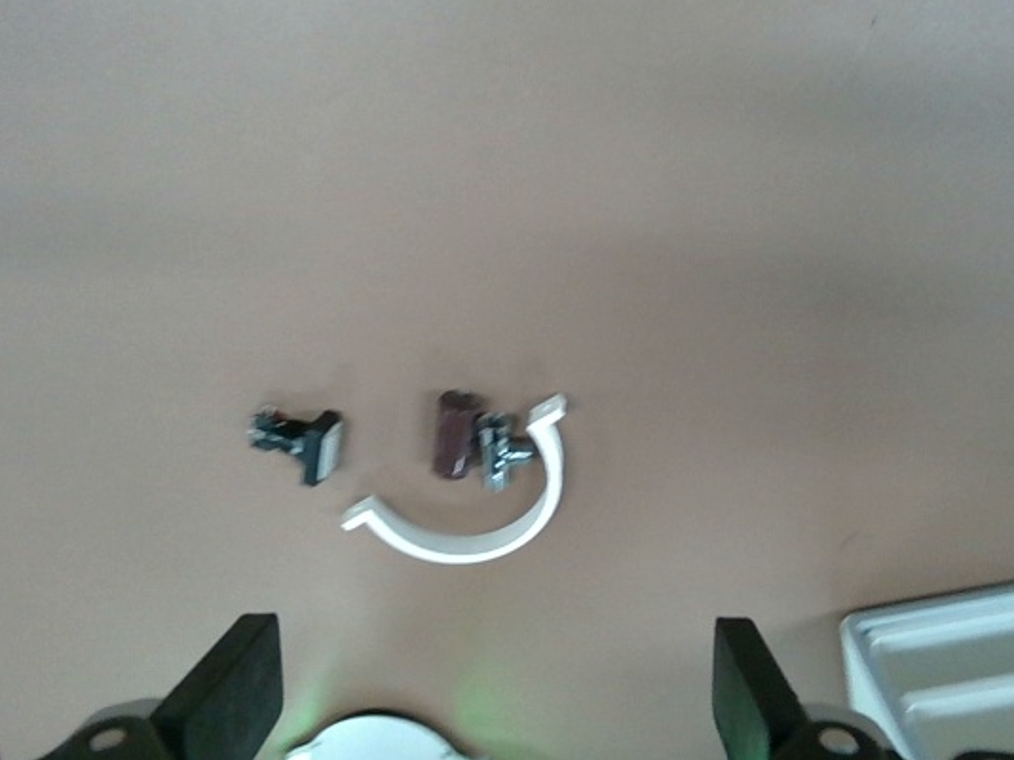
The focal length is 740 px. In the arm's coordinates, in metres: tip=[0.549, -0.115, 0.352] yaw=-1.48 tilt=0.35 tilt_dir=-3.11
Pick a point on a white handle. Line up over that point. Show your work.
White handle: at (409, 538)
Spot straight below the gripper: (536, 247)
Offset right in the image ≈ -0.105 m
Offset up in the image ≈ -0.231 m
Image right, in the arm's axes = (cos(yaw), sin(yaw)) = (cos(-1.48), sin(-1.48)) = (0.091, -0.996)
Image up, in the arm's axes = (-sin(yaw), cos(yaw)) = (0.996, 0.091)
Move = offset right × image right + offset up × image up = -0.105 × (0.091, -0.996) + (-0.231) × (0.996, 0.091) = (-0.240, 0.084) m
Target = tip + move = (0.549, -0.115) + (-0.240, 0.084) = (0.309, -0.031) m
Length of the move = √((-0.240)² + 0.084²) = 0.254 m
Lined up to begin with (within 0.02 m)? 0.254 ≥ 0.02, so no
